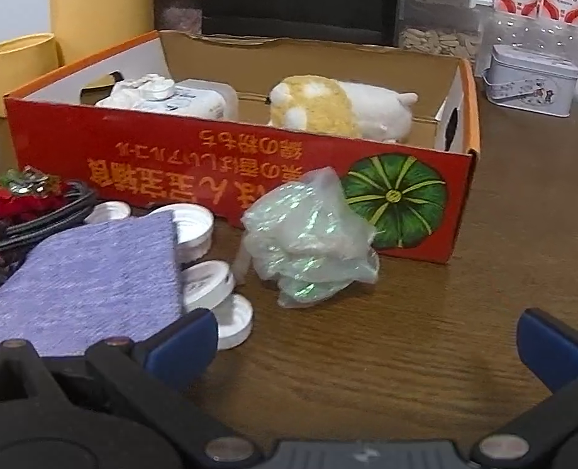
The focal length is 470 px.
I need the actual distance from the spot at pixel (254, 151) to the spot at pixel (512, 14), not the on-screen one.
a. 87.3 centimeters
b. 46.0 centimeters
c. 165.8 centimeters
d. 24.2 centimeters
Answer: b.
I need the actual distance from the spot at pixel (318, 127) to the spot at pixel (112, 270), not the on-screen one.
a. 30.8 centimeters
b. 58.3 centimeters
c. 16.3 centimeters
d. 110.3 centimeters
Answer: c.
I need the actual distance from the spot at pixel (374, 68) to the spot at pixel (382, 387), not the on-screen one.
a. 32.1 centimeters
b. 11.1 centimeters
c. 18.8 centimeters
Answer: a.
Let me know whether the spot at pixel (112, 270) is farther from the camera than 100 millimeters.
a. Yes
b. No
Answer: a.
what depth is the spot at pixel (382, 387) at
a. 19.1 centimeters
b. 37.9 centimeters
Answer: a.
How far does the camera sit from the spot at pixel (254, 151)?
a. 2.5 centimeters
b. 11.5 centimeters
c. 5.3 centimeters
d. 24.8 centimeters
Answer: d.
